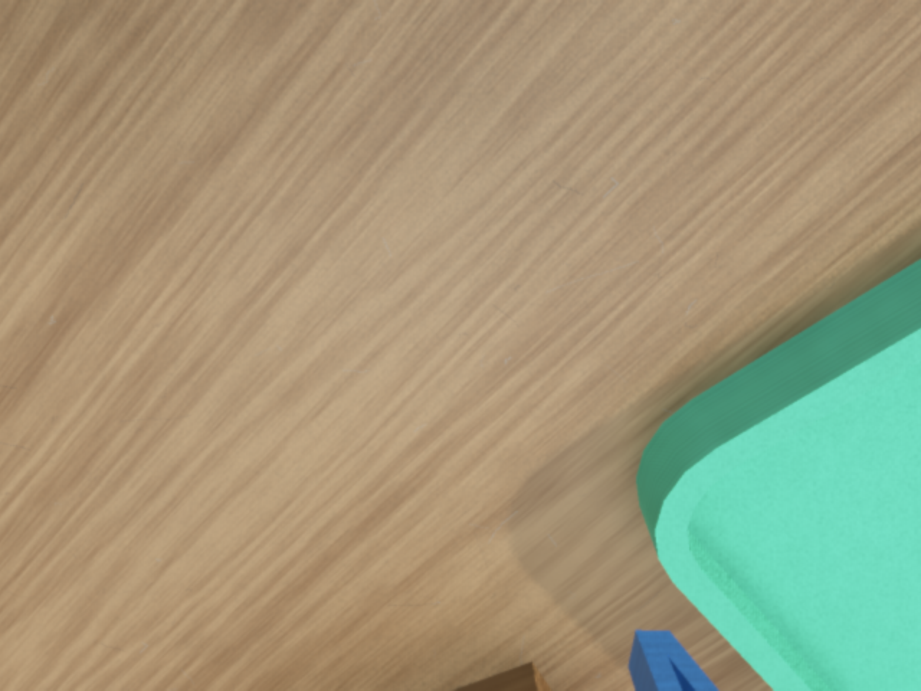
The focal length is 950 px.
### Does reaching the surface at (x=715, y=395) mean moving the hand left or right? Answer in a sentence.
The side of the gripper that the surface at (x=715, y=395) is on is the right.

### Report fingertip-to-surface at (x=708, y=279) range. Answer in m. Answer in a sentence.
The Euclidean distance from the gripper fingertips to the surface at (x=708, y=279) is 0.135 metres.

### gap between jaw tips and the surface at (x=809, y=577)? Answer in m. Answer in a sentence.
The surface at (x=809, y=577) is located 0.181 metres from the end effector's fingertips.

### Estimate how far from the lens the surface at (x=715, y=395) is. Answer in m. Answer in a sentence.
The surface at (x=715, y=395) has a depth from the camera of 0.224 metres.

